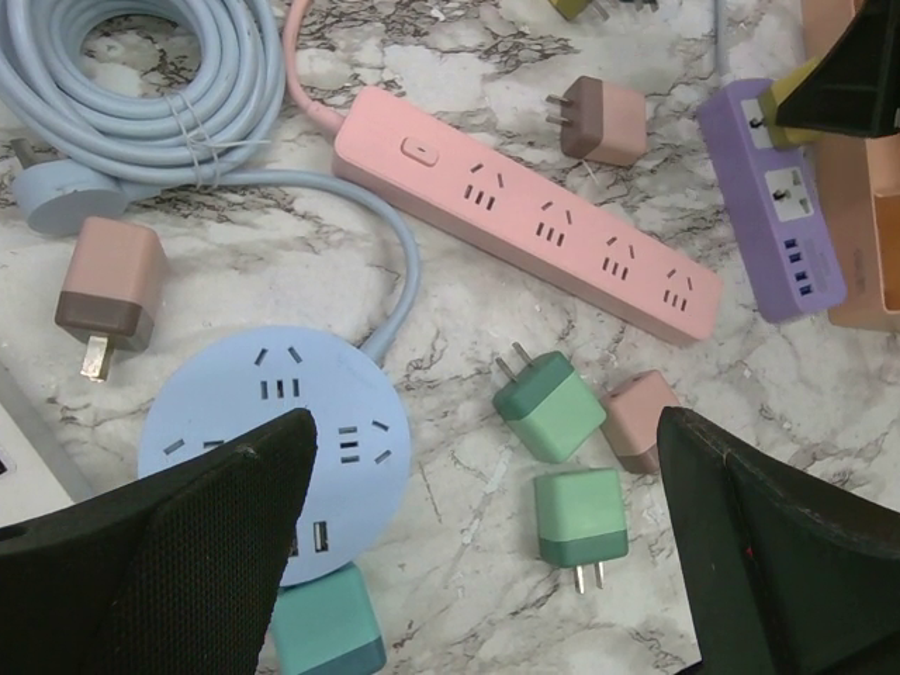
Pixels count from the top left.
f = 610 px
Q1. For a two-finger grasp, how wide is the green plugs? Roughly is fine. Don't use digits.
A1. forty-six millimetres

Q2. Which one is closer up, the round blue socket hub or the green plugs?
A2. the round blue socket hub

